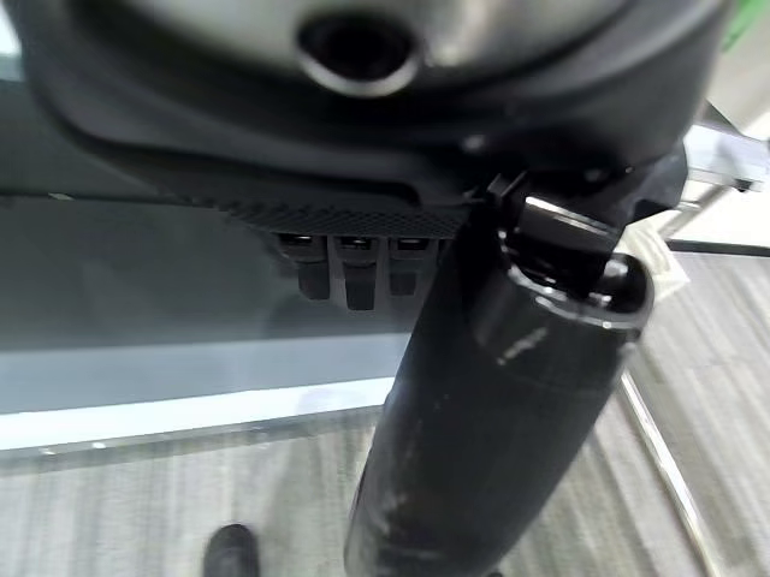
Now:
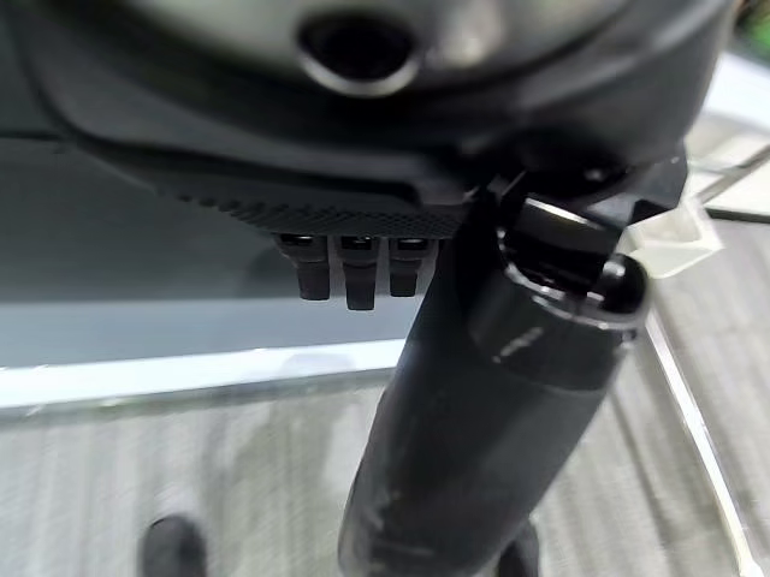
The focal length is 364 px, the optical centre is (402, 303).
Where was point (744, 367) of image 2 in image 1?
[731, 400]
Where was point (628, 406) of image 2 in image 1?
[607, 447]
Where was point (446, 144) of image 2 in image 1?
on the gripper
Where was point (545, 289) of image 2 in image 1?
on the gripper
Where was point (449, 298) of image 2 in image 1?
on the gripper
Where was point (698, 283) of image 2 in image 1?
[675, 315]
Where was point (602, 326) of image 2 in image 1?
on the gripper
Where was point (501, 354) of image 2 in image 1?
on the gripper
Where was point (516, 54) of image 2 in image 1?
on the gripper
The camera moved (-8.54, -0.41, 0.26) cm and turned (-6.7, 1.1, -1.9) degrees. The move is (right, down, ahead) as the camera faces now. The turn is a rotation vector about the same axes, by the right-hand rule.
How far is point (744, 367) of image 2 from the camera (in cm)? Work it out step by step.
In image 1: (731, 400)
Lens distortion: small
Corrected for the turn = (731, 400) rotated by (6.7, -1.1, 1.9) degrees = (708, 365)
Shift in x = 708 − 744 = -36 px
Pixels from centre = 708 − 402 = 306 px
Depth = (focal length × move right − pixels from centre × move ahead) / shift = (364 × (-8.54) − 306 × 0.26) / (-36) = (-3108.56 − 79.56) / (-36) = -3188.12 / (-36) = 88.6 cm
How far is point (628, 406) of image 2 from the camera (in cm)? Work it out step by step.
In image 1: (607, 447)
Lens distortion: small
Corrected for the turn = (607, 447) rotated by (6.7, -1.1, 1.9) degrees = (586, 405)
Shift in x = 586 − 628 = -42 px
Pixels from centre = 586 − 402 = 184 px
Depth = (focal length × move right − pixels from centre × move ahead) / shift = (364 × (-8.54) − 184 × 0.26) / (-42) = (-3108.56 − 47.84) / (-42) = -3156.4 / (-42) = 75.2 cm
